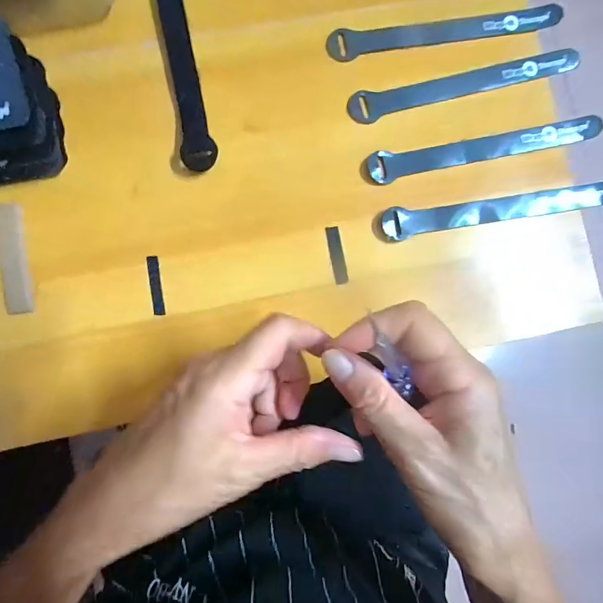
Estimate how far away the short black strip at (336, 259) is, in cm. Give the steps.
Opposite edges: (331, 226), (342, 285)
Real span ≈ 4.8 cm
Apparent span = sqrt((342 - 331)^2 + (285 - 226)^2) = 60 px
Focal length ≈ 390 px
Distance = focal length * real span / apparent span = 390 * 4.8 / 60 = 31.2 cm
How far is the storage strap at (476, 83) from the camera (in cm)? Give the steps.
Opposite edges: (346, 111), (579, 64)
Real span ≈ 20.2 cm
Apparent span = sqrt((579 - 346)^2 + (111 - 64)^2) = 238 px
Distance = focal length * real span / apparent span = 390 * 20.2 / 238 = 33.1 cm
